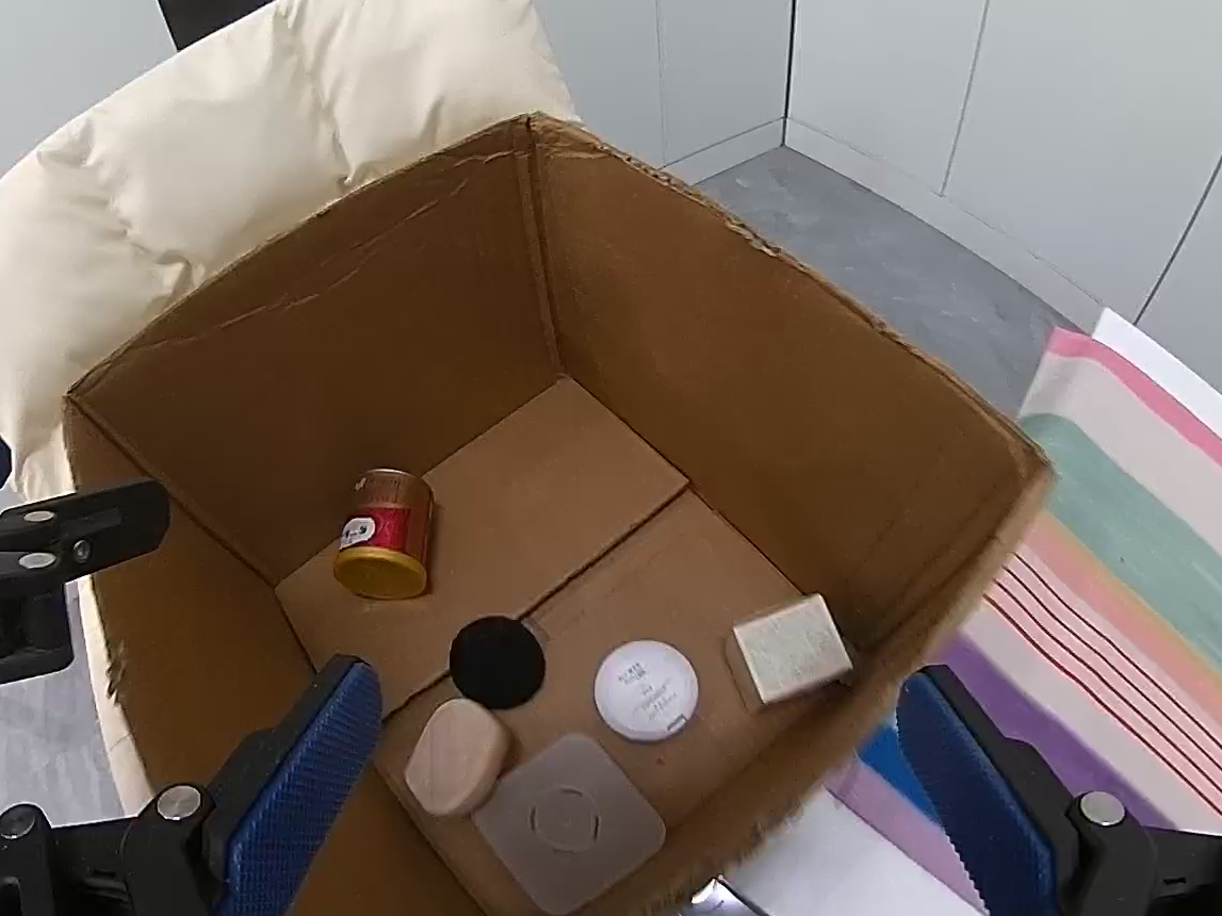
Prompt: In a 1x2 grid whose cells are indexed by decreasing x, which cell contains the cream padded chair seen at (228, 131), column 1 or column 0?
Response: Column 1.

Prompt: To push the white round compact seen at (646, 690) closer to the beige sponge seen at (454, 756), which way in the camera image should the gripper shove it, right or left?
Response: Left.

Prompt: If this photo were mirrored by mistake, on which side of the cream padded chair seen at (228, 131) would the beige sponge seen at (454, 756) appear, left or right?
Response: Left.

